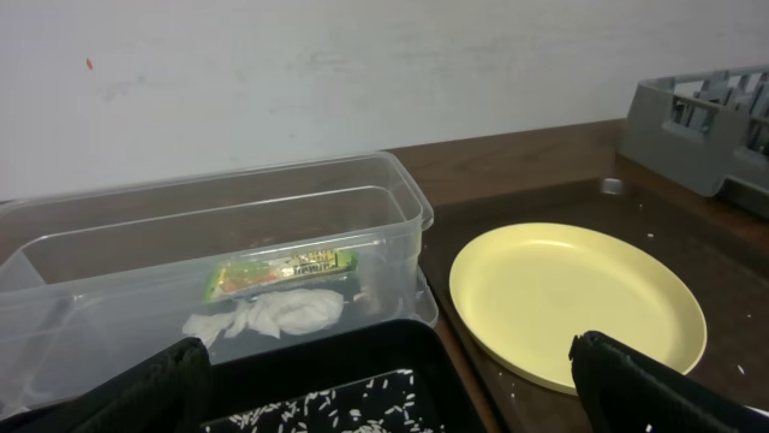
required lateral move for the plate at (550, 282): Right
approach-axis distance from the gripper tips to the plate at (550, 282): 0.212 m
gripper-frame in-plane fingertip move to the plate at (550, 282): Right: 0.144 m, down: 0.130 m
